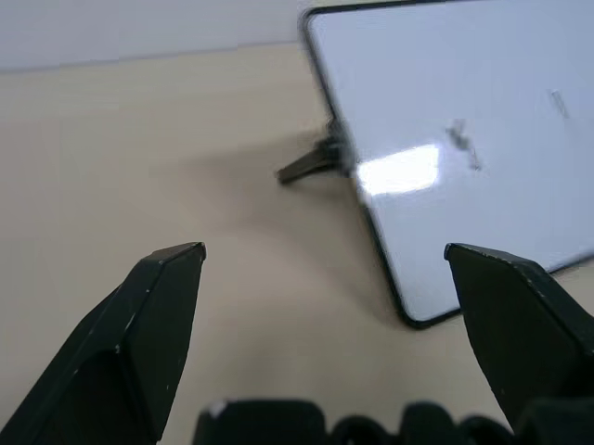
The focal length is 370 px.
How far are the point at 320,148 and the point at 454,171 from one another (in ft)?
0.258

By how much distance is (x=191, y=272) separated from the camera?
9.0 cm

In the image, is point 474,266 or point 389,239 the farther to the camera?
point 389,239

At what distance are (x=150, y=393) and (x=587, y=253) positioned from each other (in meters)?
0.259

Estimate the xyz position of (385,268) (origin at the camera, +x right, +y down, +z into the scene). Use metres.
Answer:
(0.046, 0.023, 0.190)

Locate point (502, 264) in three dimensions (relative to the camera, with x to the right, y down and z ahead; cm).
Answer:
(4.4, 0.9, 7.8)

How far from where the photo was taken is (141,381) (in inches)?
2.49

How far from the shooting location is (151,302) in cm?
6.7

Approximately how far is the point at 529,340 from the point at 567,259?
192mm

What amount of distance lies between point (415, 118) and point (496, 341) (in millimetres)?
158

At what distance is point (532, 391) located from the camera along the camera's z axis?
68 mm

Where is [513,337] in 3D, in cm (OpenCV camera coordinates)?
(4.4, 2.3, 7.3)

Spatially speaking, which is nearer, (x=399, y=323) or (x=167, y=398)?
(x=167, y=398)

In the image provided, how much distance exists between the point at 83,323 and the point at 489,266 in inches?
3.30

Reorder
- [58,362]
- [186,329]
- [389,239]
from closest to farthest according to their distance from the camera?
[58,362], [186,329], [389,239]

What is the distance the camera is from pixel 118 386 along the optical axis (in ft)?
0.200

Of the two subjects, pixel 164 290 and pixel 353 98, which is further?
pixel 353 98

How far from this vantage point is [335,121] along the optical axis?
19.7cm

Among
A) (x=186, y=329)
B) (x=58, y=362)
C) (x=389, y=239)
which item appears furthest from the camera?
(x=389, y=239)

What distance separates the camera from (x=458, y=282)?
0.323 feet

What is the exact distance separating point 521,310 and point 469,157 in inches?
6.48

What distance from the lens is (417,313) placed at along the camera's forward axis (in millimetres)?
184

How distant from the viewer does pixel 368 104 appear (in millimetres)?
202
